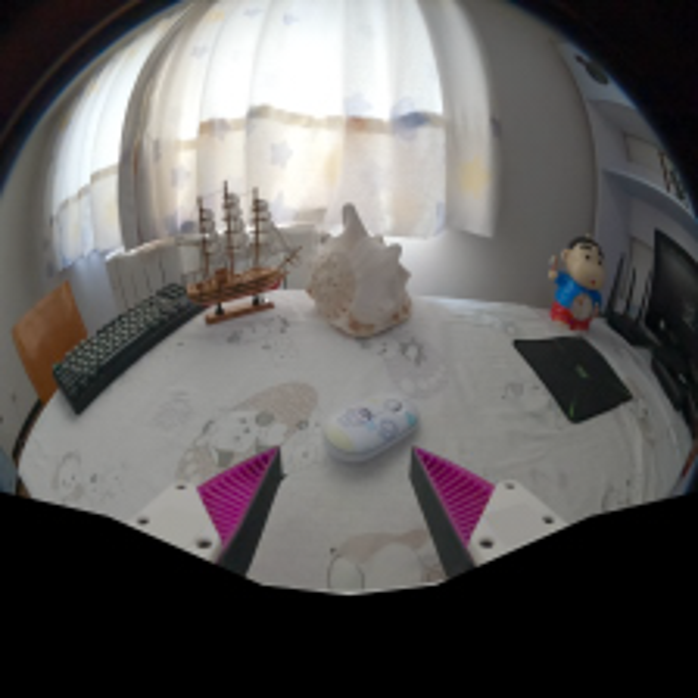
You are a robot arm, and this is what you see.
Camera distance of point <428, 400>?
about 0.307 metres
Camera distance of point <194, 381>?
about 0.311 metres
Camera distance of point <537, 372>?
about 0.349 metres
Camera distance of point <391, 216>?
about 0.605 metres
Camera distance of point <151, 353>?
about 0.350 metres
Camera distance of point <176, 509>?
about 0.072 metres
